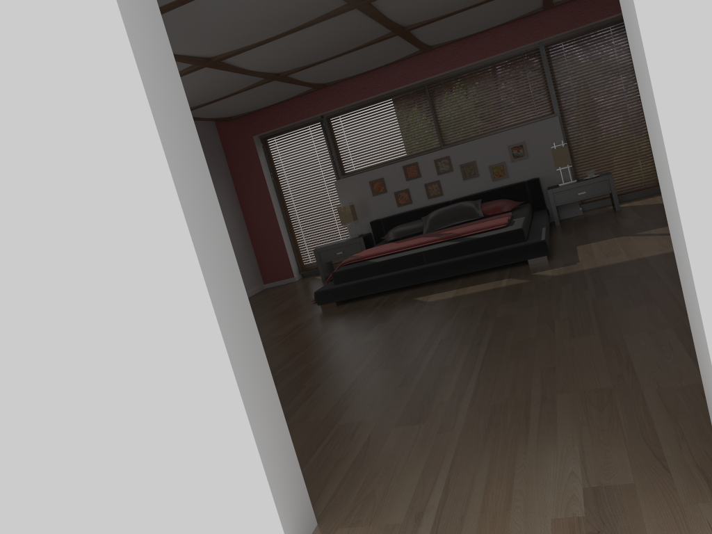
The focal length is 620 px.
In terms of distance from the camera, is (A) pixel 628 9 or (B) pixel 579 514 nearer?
(A) pixel 628 9

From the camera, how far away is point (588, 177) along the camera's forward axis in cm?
702

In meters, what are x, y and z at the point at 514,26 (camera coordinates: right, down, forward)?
(1.87, -2.82, 7.24)

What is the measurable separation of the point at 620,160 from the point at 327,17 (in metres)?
4.29

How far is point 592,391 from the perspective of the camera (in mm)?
2439

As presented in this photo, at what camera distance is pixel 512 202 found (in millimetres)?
6983

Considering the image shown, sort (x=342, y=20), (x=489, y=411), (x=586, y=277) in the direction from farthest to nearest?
(x=342, y=20)
(x=586, y=277)
(x=489, y=411)

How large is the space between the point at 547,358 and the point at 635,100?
5408 mm

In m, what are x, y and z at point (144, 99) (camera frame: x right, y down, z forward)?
(-0.57, -0.46, 1.67)

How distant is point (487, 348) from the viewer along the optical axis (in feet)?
11.0

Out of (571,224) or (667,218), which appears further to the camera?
(571,224)

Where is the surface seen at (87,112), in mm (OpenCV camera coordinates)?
(-757, -436, 1737)

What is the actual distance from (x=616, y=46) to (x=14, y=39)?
22.8 ft

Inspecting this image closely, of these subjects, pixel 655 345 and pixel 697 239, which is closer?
pixel 697 239

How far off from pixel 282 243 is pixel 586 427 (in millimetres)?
6856

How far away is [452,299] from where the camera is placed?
4.78 m

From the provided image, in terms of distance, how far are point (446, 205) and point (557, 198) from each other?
4.36 feet

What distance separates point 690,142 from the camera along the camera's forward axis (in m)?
1.31

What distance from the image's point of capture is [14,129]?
5.99ft

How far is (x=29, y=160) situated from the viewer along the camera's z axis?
1.83 m

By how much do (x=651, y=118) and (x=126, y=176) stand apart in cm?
137

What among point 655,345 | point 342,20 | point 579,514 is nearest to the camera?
point 579,514

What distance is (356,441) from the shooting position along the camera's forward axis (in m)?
2.60
